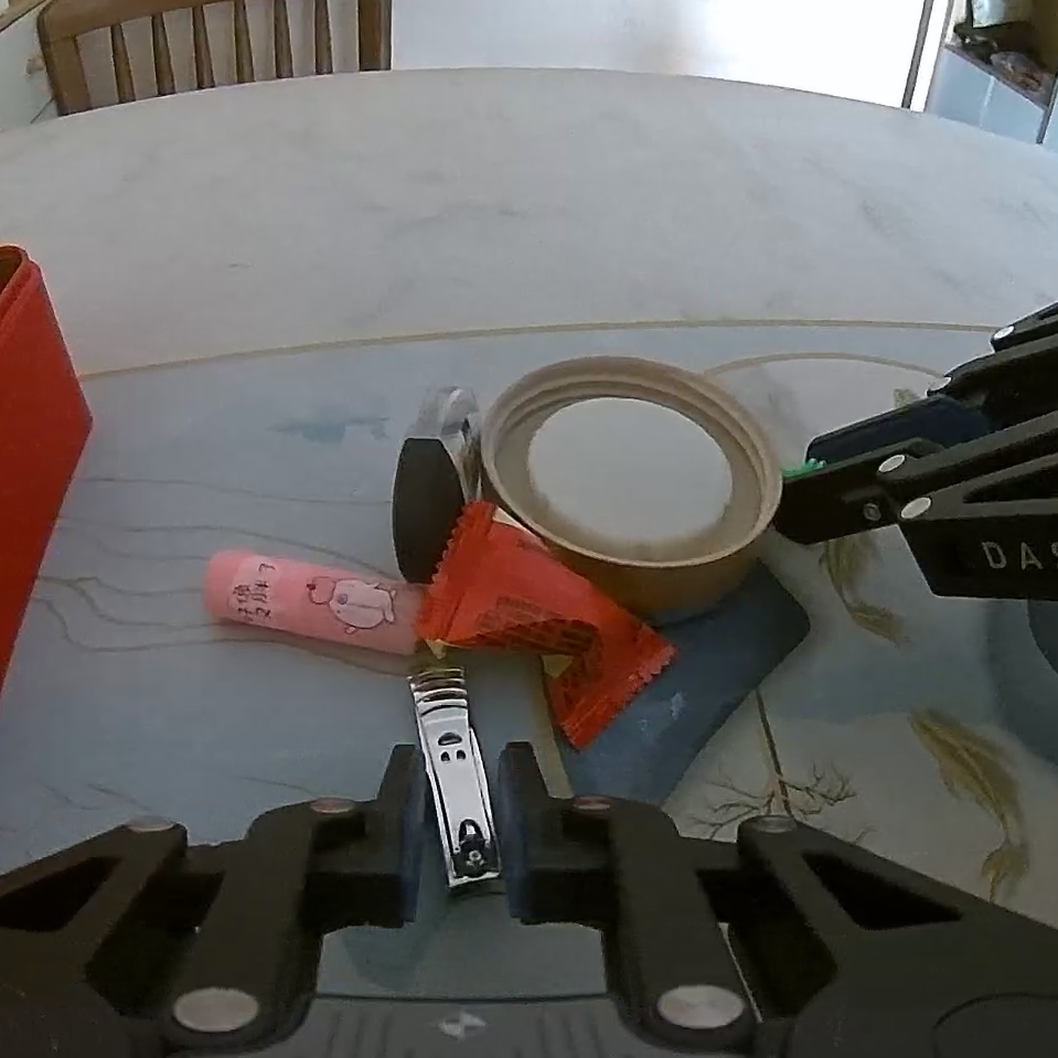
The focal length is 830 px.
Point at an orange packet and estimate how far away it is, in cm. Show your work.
Position in the image: (501, 592)
Opposite edges: (441, 560), (629, 700)
Size in pixels = √((629 - 441)² + (700 - 560)²) = 234 px
Real size ≈ 5.2 cm
Depth = focal length · real size / size in pixels = 830 · 5.2 / 234 = 18.4 cm
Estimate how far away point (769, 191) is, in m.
0.35
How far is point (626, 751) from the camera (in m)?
0.18
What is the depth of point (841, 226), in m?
0.34
